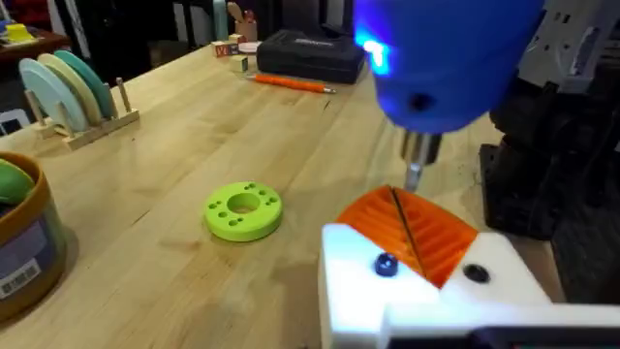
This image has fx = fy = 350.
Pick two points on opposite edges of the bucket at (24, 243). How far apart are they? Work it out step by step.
True size ≈ 12.9 cm
Edges: (33, 159), (33, 305)
Apparent size = 305 − 159 = 146 px
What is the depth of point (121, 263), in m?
0.352
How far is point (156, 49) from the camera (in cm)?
187.7
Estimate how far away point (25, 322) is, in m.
0.297
